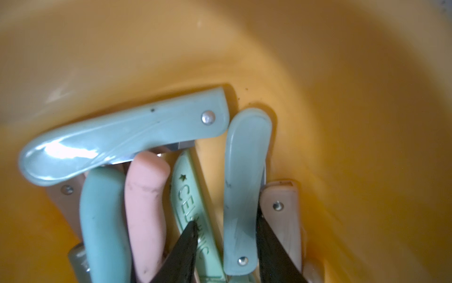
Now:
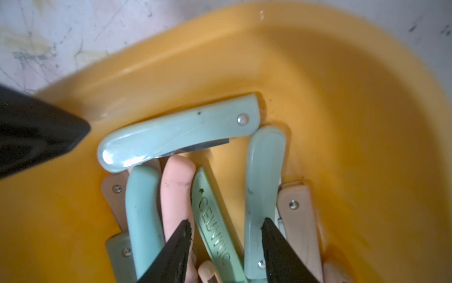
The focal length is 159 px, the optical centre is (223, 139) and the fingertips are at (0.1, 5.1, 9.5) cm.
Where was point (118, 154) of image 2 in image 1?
[48, 163]
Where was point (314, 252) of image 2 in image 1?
[295, 254]
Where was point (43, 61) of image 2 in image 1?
out of view
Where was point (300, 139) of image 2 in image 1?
[282, 134]
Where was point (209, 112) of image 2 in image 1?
[165, 109]
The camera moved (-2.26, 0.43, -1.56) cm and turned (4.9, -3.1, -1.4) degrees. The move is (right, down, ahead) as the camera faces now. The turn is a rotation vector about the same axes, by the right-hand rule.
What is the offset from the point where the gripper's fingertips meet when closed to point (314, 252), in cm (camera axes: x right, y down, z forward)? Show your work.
Match in image 1: (295, 254)
Lens distortion: small
Corrected for the turn = (295, 254) rotated by (-4.9, 3.1, 1.4) degrees = (308, 282)
Disparity in y = 282 - 252 = 30 px
Pixels from centre = 282 - 139 = 143 px
Depth = (focal length * move down - pixels from centre * move ahead) / disparity = (159 * 0.43 - 143 * (-1.56)) / 30 = (68.37 - (-223.08)) / 30 = 291.45 / 30 = 9.7 cm
Right of the camera: about 5.6 cm
Down from the camera: about 6.5 cm
Offset = (right, down, depth) - fingertips = (5.6, 6.5, 9.7) - (0.1, 5.1, 9.5) = (5.5, 1.4, 0.2) cm
Between the fingers? no
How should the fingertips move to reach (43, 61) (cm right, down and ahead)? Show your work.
Match in image 1: out of view, so can't triangulate
Depth by eye: about 11.3 cm
Right of the camera: about -12.9 cm
Down from the camera: about -5.2 cm
Offset = (right, down, depth) - fingertips = (-12.9, -5.2, 11.3) - (0.1, 5.1, 9.5) = (-13.0, -10.3, 1.8) cm
Between the fingers? no
